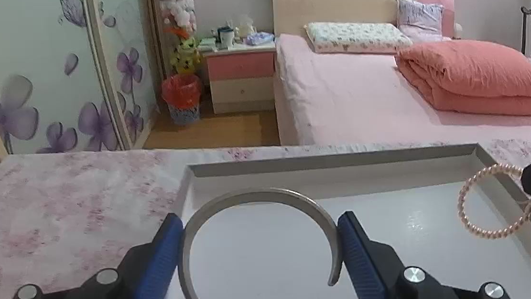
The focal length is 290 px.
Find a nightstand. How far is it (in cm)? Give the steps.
Position in the image: (239, 71)
Edge pixels: (238, 44), (244, 111)
Span in the image = √((244 - 238)² + (111 - 44)²) = 67 px
Actual span ≈ 45.4 cm
Distance = focal length × actual span / span in the image = 290 × 45.4 / 67 = 196.5 cm
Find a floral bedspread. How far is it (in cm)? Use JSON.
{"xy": [48, 221], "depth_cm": 25.2}
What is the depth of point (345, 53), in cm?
163.7
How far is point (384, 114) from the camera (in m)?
1.037
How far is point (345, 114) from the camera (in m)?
1.047
